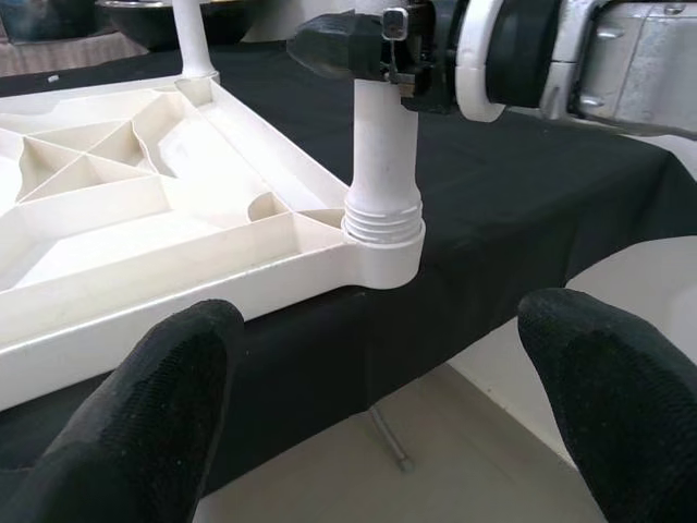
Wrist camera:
### Which is farther away in this picture, the point at x=273, y=316 or the point at x=171, y=408? Reply in plain English.
I'd go with the point at x=273, y=316.

### Depth-wise, the point at x=302, y=399 or the point at x=591, y=47: which comes first? Reply in plain English.
The point at x=591, y=47 is closest.

### distance from camera to the point at x=599, y=476? Round it. Reply in plain English.
The camera is 3 in from the point at x=599, y=476.

### In this picture, how far from the camera is the point at x=636, y=175? Round it. Reply in plain English.
Looks like 18 in.

### So how far away from us is the point at x=232, y=17 in this picture? Round it. Reply in plain English.
About 39 in from the camera.

